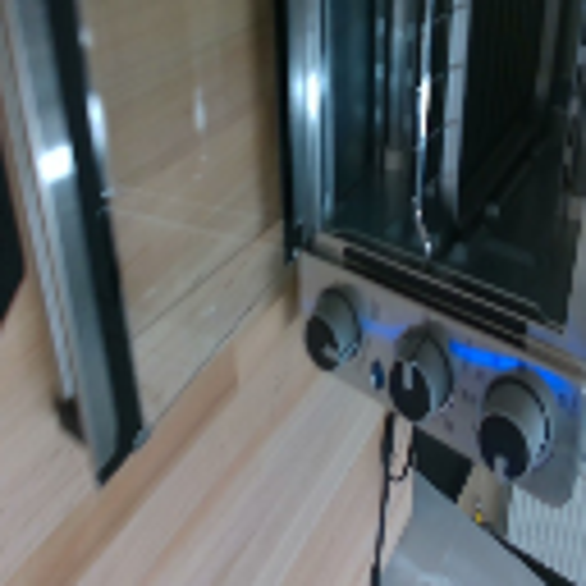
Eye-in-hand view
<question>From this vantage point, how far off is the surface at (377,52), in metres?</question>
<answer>0.411</answer>
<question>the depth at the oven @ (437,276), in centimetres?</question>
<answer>35.6</answer>
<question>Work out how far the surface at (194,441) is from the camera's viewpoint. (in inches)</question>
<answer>14.9</answer>
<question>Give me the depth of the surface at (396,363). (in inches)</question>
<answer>14.0</answer>
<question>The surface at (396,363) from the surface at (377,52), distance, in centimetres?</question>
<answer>17.3</answer>
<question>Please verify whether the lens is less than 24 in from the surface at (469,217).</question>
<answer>Yes.</answer>
